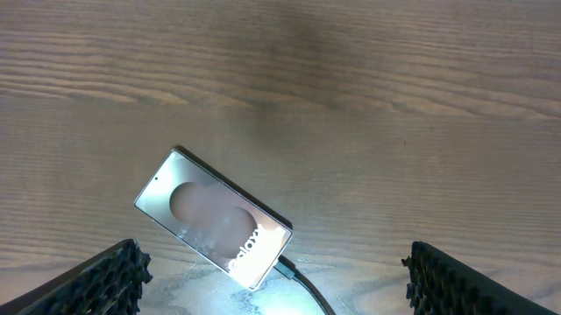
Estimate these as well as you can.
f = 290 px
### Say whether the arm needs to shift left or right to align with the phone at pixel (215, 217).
left

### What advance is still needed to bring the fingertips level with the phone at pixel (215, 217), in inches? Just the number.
7.0

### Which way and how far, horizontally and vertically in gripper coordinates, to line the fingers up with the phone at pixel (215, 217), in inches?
left 2.9, then down 4.8

